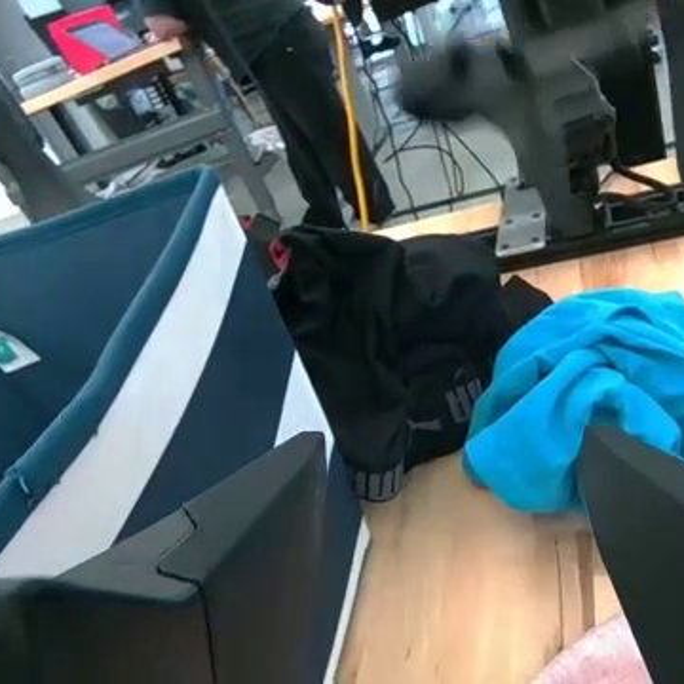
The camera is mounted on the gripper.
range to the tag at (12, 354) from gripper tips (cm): 38.0
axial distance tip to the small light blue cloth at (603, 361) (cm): 22.1
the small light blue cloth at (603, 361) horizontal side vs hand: right
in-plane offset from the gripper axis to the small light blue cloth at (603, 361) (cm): right: 9.7; down: 6.8
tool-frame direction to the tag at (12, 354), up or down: down
